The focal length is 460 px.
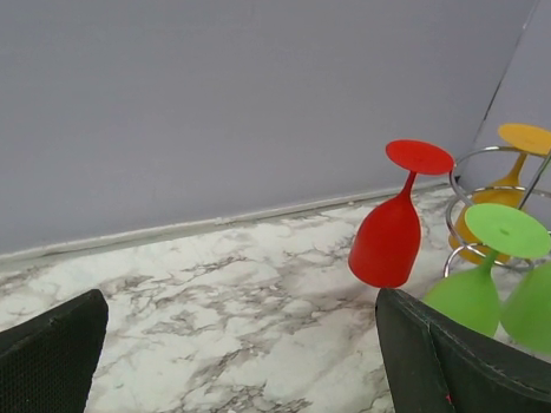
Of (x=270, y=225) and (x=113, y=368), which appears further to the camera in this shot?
(x=270, y=225)

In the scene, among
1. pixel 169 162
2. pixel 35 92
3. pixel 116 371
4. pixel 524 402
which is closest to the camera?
pixel 524 402

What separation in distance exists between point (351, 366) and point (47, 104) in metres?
0.489

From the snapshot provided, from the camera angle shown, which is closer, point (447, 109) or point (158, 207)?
point (158, 207)

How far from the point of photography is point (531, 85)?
865mm

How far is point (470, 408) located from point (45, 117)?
599 mm

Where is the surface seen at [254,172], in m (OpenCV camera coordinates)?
(-0.035, -0.054, 0.768)

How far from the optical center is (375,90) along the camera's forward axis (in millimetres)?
787

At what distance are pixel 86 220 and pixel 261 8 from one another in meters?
0.382

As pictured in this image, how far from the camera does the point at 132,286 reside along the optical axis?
2.032ft

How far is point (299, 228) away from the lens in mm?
783

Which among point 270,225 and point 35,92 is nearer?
point 35,92

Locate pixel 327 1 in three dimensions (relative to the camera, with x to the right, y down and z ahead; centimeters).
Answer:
(7.1, -28.0, 65.7)

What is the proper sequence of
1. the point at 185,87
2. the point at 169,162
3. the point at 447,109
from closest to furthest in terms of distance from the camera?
1. the point at 185,87
2. the point at 169,162
3. the point at 447,109

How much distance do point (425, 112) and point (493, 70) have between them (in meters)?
0.157

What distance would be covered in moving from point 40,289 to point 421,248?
0.588 meters

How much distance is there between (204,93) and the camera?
25.60 inches

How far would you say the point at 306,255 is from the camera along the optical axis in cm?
72.4

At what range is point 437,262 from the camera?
2.480 ft

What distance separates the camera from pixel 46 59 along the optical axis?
1.755 feet

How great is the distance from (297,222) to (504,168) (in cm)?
45.7

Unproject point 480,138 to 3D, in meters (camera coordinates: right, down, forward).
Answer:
(0.425, -0.139, 0.977)

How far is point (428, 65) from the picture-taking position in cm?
81.0
